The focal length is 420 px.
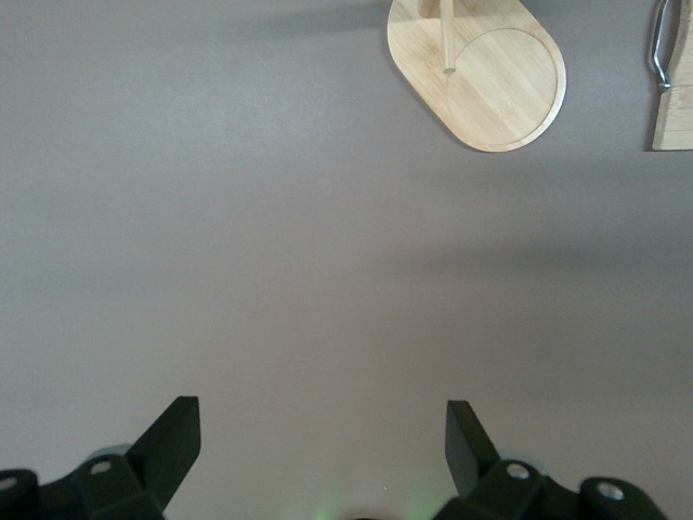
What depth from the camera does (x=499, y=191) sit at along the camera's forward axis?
50.0cm

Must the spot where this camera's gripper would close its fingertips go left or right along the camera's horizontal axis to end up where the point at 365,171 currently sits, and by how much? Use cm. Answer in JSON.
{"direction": "right", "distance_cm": 2.9}

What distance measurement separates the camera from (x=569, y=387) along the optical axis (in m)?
0.567

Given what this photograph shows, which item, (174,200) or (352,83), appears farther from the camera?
(174,200)

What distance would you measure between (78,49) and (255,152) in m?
0.236

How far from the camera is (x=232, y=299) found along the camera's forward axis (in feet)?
1.858

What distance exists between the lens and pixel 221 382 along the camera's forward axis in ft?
1.989

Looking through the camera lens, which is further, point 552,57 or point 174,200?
point 174,200

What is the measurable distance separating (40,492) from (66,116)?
1.796 ft

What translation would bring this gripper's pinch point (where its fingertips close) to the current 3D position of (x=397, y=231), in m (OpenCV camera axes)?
(0.070, -0.104, 0.359)

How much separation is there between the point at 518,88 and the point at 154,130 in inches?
16.86

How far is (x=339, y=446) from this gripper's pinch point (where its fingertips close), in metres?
0.505

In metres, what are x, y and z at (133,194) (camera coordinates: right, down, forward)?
(-0.277, -0.090, 0.534)

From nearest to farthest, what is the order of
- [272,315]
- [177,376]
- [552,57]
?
[552,57] < [272,315] < [177,376]

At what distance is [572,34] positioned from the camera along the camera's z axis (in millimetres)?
448

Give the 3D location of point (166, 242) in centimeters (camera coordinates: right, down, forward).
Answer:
(-24.1, -3.0, 55.0)

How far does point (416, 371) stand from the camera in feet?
1.893

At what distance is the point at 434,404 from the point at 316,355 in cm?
18.0

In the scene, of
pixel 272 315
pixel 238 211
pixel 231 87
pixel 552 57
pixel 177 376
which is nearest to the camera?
pixel 552 57

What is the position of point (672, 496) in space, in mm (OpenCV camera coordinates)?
(467, 336, 605)

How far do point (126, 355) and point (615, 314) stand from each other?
2.204 ft

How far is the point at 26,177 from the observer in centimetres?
53.7

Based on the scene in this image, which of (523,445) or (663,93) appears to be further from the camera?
(523,445)

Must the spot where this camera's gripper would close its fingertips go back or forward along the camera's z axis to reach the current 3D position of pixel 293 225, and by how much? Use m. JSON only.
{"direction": "forward", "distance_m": 0.367}

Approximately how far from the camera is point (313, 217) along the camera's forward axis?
0.526 meters

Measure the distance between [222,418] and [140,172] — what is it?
1.203 feet

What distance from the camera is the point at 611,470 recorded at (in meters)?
0.600
